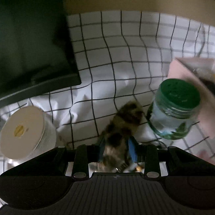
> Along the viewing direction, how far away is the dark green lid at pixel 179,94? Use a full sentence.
Seen from the camera, the dark green lid at pixel 179,94 lies at a depth of 14.8 cm.
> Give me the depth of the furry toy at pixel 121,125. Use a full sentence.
The camera sees the furry toy at pixel 121,125 at a depth of 18.9 cm.
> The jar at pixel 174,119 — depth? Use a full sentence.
From the lens, the jar at pixel 174,119 is about 14.7 cm away.
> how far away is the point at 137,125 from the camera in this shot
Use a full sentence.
The camera sees the point at 137,125 at a depth of 20.2 cm.
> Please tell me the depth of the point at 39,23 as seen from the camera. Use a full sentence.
Measured from the camera, the point at 39,23 is 10.7 cm away.
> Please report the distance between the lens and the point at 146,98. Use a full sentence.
In camera coordinates, the point at 146,98 has a depth of 26.0 cm.
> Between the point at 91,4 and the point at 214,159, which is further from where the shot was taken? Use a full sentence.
Of the two, the point at 214,159 and the point at 91,4, the farther is the point at 91,4.
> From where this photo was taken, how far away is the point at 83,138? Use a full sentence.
The z-distance from the camera to the point at 83,138 is 21.1 cm.
